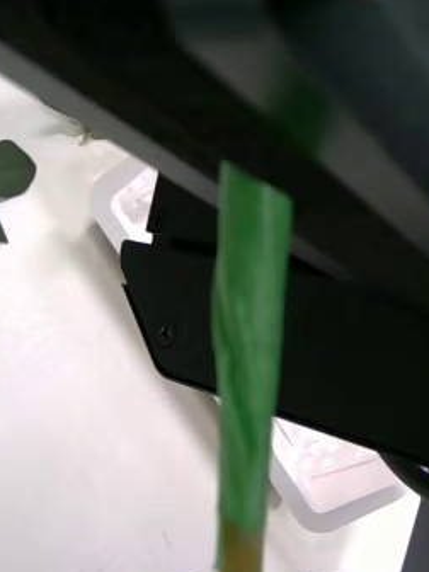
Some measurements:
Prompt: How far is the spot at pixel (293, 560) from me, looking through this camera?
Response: The depth is 23.3 inches.

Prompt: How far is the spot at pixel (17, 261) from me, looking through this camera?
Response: The depth is 19.7 inches.

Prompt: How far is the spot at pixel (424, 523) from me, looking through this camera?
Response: The depth is 97.6 inches.

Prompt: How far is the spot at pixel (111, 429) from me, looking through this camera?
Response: The depth is 19.6 inches.

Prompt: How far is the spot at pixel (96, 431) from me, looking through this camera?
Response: The depth is 19.2 inches.

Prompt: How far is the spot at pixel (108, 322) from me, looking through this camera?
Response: The depth is 21.5 inches.

